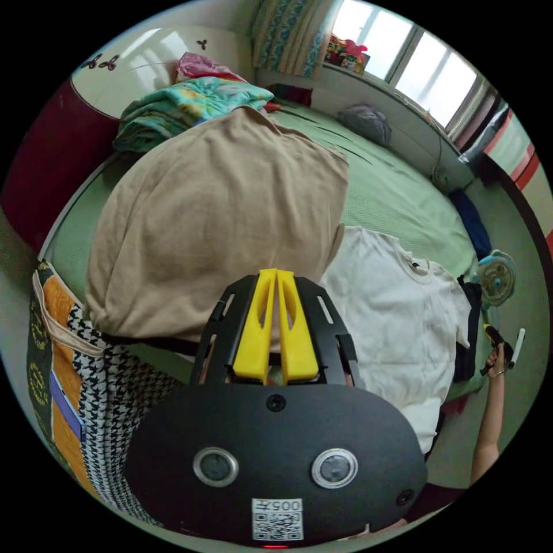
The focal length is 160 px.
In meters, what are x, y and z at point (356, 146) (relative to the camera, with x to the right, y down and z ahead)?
(0.407, -0.711, 0.621)

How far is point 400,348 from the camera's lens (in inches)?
10.89

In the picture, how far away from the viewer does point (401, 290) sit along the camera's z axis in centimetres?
31.9

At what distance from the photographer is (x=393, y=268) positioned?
0.33 meters

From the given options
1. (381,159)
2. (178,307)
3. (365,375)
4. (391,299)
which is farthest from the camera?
(381,159)

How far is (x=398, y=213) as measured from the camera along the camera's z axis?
433 millimetres

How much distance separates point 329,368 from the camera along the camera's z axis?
63 millimetres

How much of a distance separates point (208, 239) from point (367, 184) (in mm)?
570

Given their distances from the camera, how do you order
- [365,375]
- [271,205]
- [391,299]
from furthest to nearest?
[391,299], [365,375], [271,205]

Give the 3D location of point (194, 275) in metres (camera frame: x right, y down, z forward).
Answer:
(-0.078, -0.005, 0.136)

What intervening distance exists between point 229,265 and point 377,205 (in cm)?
48.2

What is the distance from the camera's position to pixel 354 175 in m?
0.45

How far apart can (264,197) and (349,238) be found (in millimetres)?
234

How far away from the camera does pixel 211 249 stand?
14.0cm

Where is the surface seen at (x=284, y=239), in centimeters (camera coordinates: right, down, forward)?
(0.6, -4.7, 18.5)

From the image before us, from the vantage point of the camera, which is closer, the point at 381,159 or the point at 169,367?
the point at 169,367

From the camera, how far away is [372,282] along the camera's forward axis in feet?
1.01

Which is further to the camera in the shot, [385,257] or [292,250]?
[385,257]

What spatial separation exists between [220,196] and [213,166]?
0.129 ft

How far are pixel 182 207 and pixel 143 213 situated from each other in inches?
1.41

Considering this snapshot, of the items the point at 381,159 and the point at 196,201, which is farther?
the point at 381,159

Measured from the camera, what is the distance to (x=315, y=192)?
0.677ft

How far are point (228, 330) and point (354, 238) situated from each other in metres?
0.34
